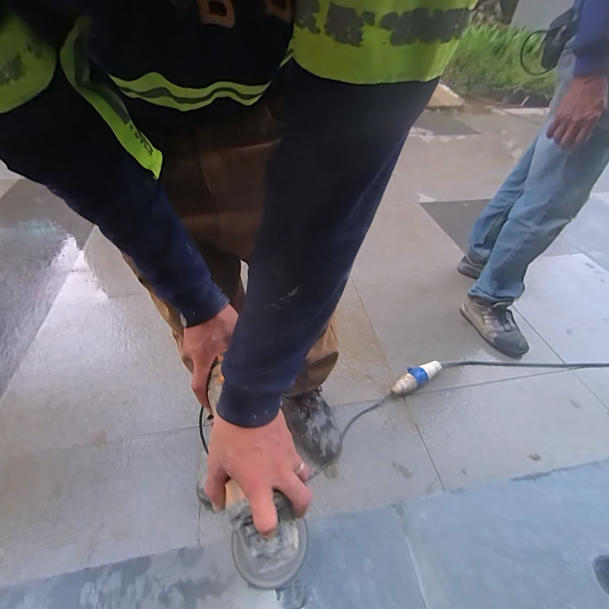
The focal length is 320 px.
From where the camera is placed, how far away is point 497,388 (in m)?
1.00

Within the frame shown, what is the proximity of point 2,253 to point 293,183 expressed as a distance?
1.72 metres

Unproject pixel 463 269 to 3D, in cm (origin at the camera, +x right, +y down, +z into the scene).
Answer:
(69.2, -15.2, 137.2)

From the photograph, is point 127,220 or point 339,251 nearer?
point 339,251

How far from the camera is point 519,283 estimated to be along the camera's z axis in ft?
3.65

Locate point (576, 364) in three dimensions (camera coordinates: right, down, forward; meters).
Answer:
(0.917, 0.201, 1.061)

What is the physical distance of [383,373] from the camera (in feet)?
3.38

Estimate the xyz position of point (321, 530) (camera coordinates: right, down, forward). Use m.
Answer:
(0.021, 0.278, 0.389)

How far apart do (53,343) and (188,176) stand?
1.00 meters

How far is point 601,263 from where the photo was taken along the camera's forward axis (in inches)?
57.77

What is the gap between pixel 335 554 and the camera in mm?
372

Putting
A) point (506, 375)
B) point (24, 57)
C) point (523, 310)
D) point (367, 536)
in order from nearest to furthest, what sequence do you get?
point (24, 57) < point (367, 536) < point (506, 375) < point (523, 310)

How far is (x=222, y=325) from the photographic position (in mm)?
399

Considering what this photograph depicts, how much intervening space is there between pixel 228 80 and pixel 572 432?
3.836ft

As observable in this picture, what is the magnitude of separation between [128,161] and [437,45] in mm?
297

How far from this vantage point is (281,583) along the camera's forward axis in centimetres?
35.2

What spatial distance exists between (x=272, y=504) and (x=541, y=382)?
1.06m

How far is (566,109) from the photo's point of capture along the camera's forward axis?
2.501ft

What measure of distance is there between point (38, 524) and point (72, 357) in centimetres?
49.0

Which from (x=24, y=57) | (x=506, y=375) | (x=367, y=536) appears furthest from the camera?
(x=506, y=375)

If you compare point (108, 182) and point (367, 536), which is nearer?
point (108, 182)

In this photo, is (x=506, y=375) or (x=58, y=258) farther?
(x=58, y=258)

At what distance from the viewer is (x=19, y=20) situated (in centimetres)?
21.4
